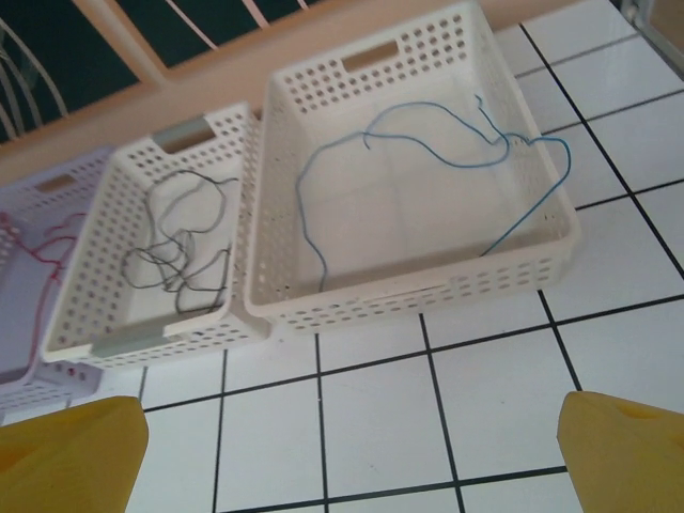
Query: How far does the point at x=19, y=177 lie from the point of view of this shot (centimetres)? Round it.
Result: 68
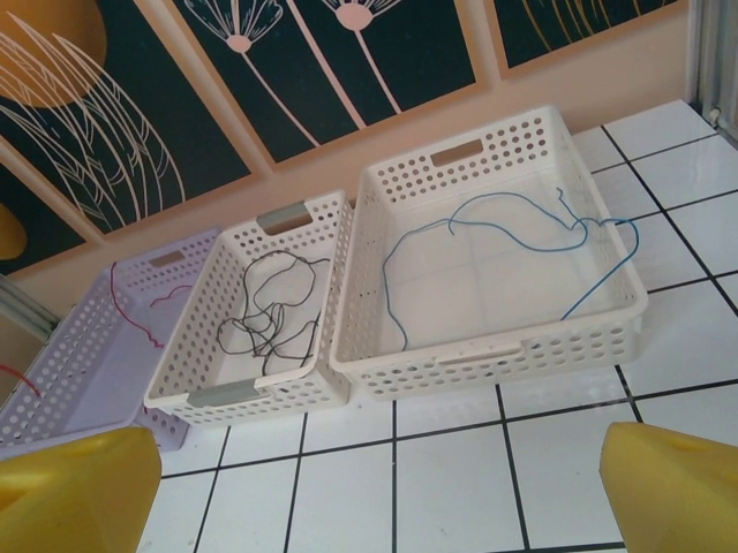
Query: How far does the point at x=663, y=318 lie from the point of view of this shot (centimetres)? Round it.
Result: 39
